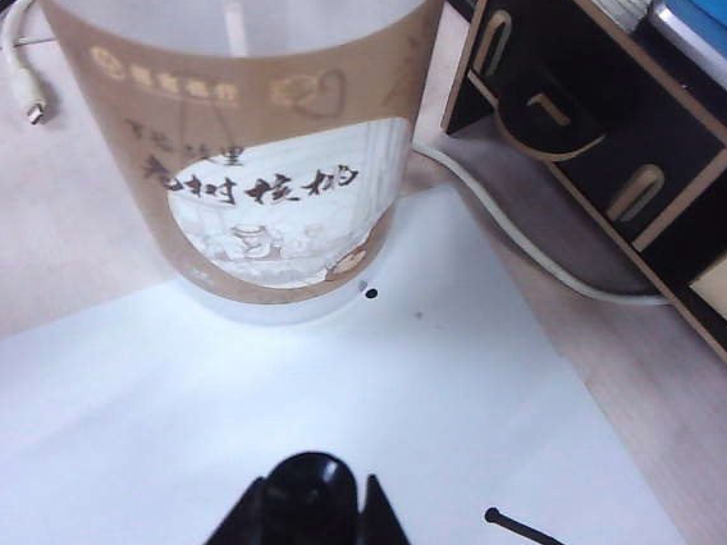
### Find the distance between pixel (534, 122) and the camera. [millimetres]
207 millimeters

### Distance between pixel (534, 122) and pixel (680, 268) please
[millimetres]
78 millimeters

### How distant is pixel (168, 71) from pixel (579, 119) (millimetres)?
148 millimeters

